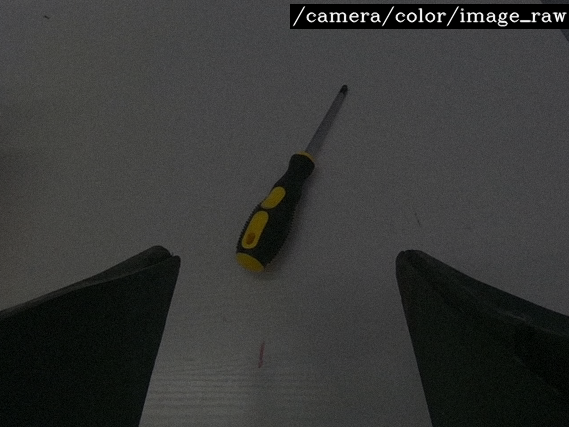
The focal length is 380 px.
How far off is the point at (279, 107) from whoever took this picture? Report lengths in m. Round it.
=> 0.35 metres
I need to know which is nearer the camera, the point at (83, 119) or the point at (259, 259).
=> The point at (259, 259)
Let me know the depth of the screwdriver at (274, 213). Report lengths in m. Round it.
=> 0.26 metres
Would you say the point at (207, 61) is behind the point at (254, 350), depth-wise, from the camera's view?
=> Yep
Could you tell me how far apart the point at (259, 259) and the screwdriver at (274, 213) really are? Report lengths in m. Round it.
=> 0.03 metres
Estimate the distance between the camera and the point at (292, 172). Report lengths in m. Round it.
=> 0.29 metres
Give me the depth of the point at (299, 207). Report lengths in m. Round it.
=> 0.29 metres
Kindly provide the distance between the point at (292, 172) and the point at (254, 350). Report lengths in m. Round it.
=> 0.13 metres
